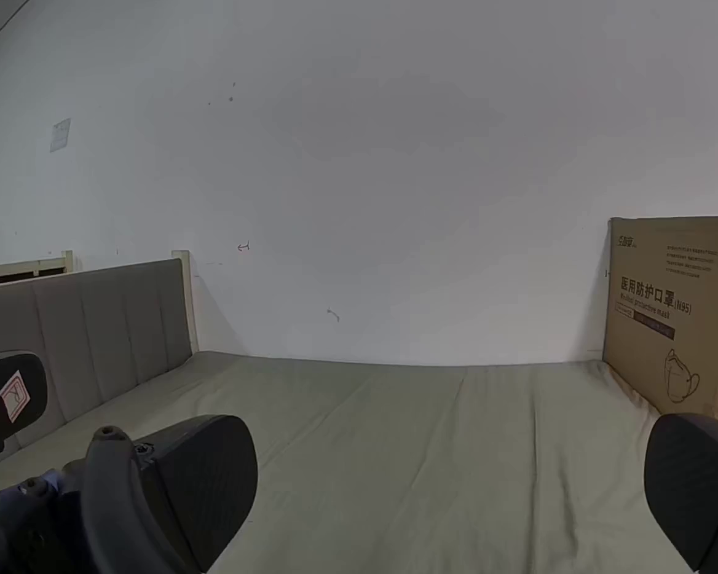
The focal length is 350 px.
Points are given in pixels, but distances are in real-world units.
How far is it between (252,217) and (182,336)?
50.8 cm

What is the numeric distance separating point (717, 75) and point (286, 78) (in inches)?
64.45

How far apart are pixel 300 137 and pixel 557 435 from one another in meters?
1.14

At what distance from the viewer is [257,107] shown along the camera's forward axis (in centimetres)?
112.6

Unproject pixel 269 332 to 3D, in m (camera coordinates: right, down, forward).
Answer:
(-0.325, 0.163, 1.249)

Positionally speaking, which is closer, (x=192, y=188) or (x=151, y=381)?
(x=151, y=381)

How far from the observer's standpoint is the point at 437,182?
3.348ft

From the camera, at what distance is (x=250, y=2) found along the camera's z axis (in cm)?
107.2

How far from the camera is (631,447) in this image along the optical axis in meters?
0.51

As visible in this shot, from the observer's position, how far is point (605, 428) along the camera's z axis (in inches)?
23.76

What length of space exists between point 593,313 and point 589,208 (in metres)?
0.36

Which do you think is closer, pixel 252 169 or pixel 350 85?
pixel 350 85

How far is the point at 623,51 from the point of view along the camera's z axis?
0.75m

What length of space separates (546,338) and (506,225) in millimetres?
401

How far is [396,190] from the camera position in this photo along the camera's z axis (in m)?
1.06

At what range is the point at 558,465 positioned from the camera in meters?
0.53

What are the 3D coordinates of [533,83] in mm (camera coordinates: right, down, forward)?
(525, -651, 878)

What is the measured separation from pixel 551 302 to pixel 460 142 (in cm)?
59.4

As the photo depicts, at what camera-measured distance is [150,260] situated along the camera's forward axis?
1.34 m

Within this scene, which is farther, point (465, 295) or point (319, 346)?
point (319, 346)

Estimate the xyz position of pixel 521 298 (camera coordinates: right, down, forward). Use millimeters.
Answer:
(509, 44, 1019)
